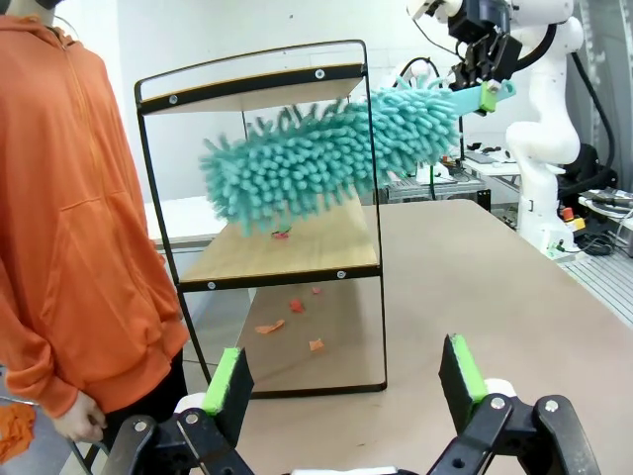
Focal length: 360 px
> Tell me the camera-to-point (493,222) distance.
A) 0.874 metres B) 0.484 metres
A
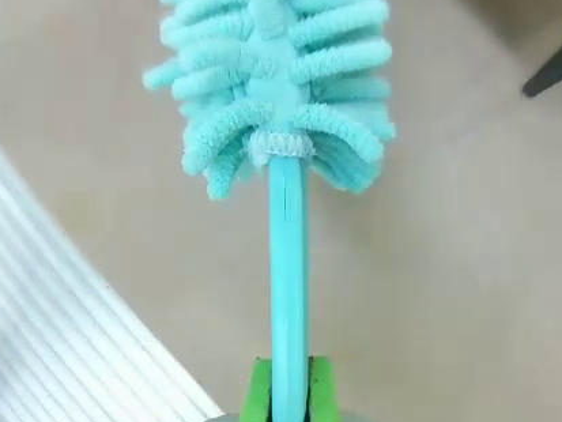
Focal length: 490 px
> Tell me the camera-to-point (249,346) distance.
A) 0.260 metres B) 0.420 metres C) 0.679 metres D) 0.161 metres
B
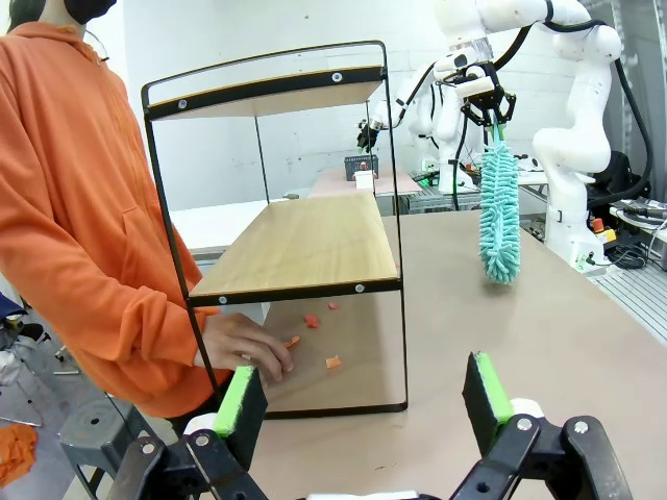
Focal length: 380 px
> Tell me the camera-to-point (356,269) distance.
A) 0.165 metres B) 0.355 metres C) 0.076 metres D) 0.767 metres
B
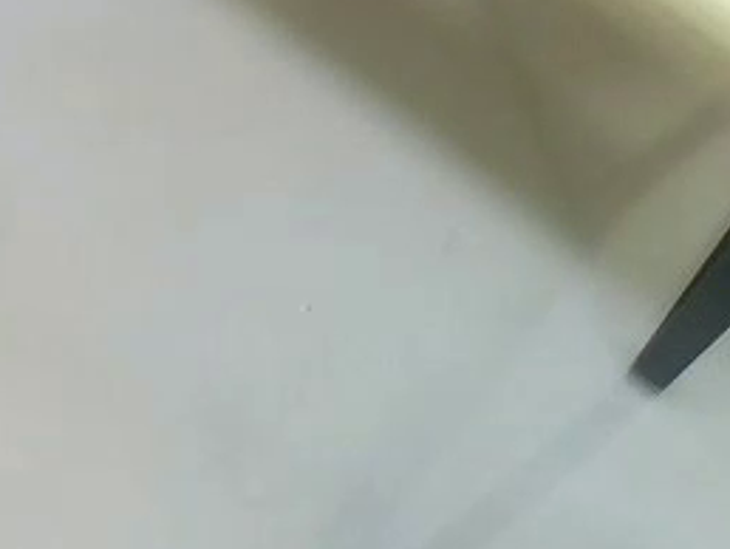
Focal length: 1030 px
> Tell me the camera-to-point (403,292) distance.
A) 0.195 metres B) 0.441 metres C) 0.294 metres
C
